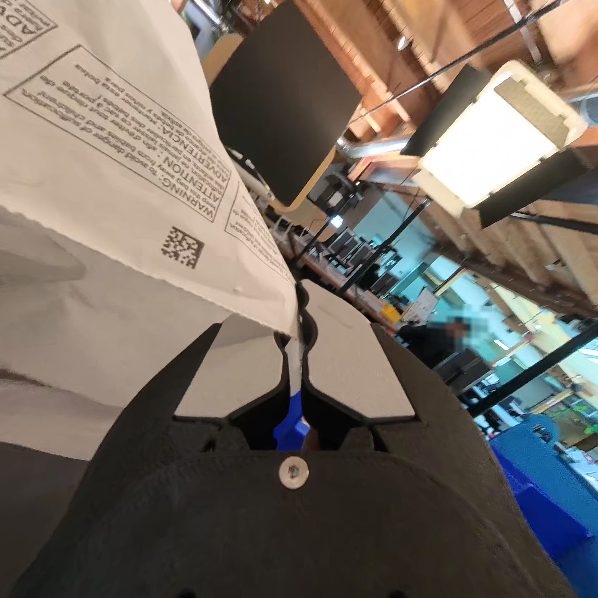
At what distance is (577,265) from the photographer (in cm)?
407.7

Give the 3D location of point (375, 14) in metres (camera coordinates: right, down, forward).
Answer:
(1.028, -3.837, 3.387)

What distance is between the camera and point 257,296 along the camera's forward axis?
8.3 centimetres

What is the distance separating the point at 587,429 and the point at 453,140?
6.91 meters

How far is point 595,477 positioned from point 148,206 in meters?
8.07

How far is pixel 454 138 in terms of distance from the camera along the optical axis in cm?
63.0

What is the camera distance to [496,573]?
0.04m

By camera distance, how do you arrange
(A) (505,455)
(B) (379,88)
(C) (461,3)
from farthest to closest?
(B) (379,88) → (C) (461,3) → (A) (505,455)

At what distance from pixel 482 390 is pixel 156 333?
17.361 feet

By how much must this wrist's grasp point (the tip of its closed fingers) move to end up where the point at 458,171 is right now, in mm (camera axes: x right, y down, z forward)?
(434, -339, 537)

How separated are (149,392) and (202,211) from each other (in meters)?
0.05

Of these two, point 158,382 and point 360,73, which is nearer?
point 158,382

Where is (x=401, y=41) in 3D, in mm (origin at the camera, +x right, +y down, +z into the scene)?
(1289, -3228, 3142)

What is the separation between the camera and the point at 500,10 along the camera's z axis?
229.4 centimetres

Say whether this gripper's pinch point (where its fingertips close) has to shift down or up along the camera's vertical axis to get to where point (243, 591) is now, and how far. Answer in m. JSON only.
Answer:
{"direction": "down", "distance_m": 0.051}

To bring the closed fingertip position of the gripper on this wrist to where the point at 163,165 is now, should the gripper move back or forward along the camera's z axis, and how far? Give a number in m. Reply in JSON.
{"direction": "back", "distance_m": 0.078}

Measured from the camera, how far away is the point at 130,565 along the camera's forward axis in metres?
0.04

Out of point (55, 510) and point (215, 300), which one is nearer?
point (215, 300)

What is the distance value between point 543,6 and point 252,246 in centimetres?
306.8

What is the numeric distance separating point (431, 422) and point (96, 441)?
0.700ft

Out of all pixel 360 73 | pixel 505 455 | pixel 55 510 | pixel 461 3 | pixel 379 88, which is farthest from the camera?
pixel 360 73

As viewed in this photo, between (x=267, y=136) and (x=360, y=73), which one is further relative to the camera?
(x=360, y=73)

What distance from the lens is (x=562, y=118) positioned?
0.49 m

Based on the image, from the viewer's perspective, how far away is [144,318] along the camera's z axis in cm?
17.9

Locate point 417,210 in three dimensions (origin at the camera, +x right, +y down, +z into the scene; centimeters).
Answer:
(37.7, -28.1, 79.7)

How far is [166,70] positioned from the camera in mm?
74

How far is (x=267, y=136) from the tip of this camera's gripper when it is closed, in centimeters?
59.9
